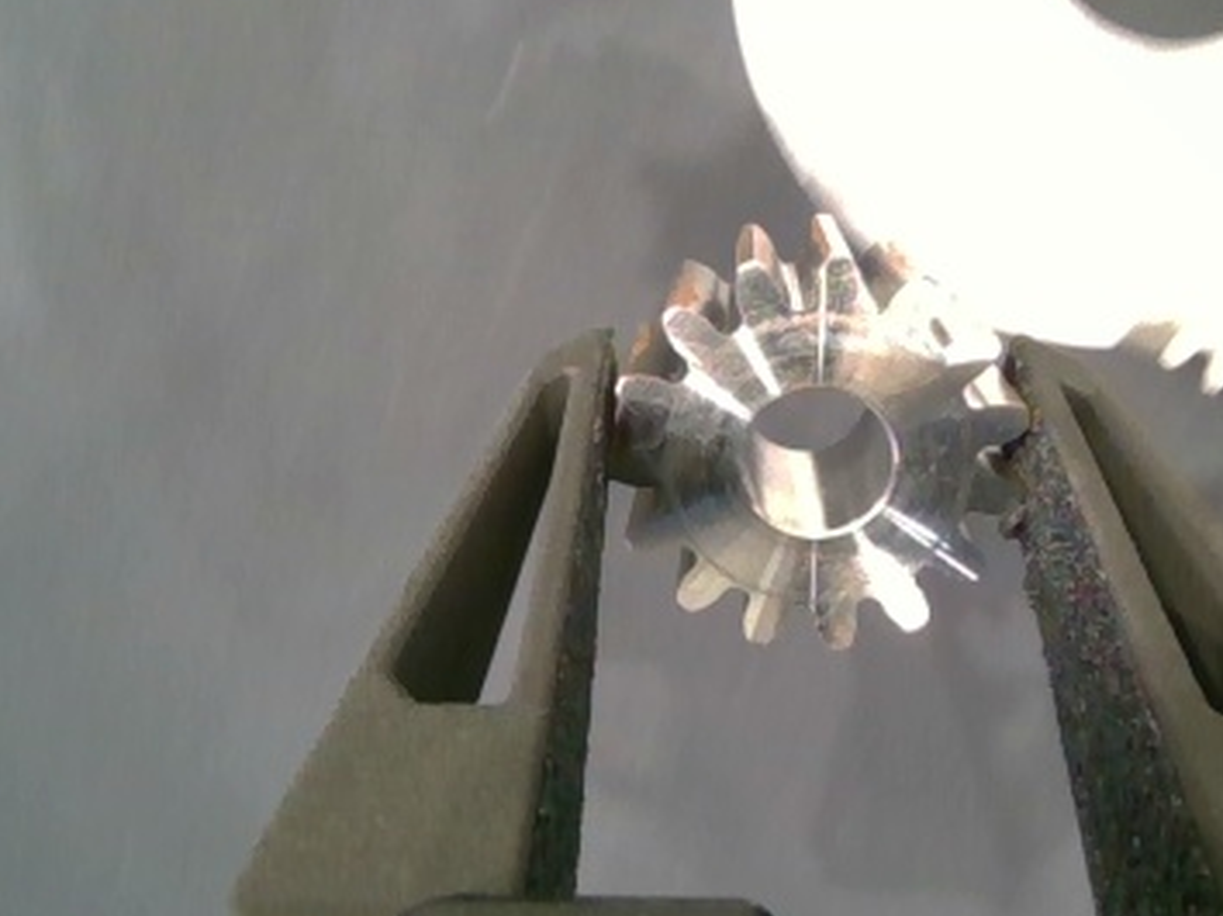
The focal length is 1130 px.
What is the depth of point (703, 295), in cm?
11.4
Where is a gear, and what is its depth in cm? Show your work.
Location: (761, 440)
Edge pixels: (639, 346), (963, 525)
Apparent size = √((963 - 639)² + (525 - 346)²) = 370 px
Real size ≈ 3.7 cm
Depth = focal length · real size / apparent size = 1130 · 3.7 / 370 = 11.3 cm
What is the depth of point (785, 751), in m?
0.23
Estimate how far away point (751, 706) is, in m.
0.23
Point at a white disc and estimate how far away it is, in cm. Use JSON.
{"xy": [1131, 181], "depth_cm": 20.6}
